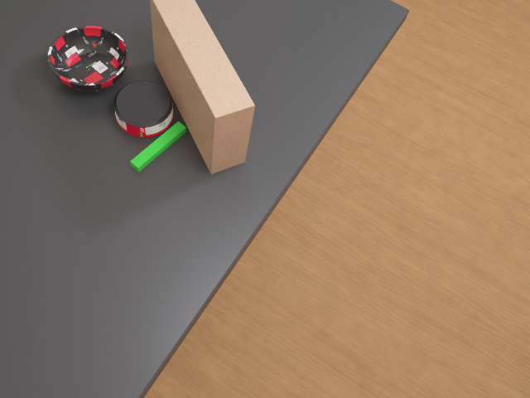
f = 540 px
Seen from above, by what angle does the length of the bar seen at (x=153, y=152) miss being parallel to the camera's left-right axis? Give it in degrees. About 50°
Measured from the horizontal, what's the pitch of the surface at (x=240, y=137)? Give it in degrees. About 90°
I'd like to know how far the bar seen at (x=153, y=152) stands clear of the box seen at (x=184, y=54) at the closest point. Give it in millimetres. About 5 millimetres
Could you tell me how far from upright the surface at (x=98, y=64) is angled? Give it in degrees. About 90°
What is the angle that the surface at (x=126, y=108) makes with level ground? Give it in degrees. About 0°
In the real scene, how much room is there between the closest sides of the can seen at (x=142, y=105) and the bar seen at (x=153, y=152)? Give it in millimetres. About 5 millimetres
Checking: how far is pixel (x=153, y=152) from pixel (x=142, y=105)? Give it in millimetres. About 72 millimetres
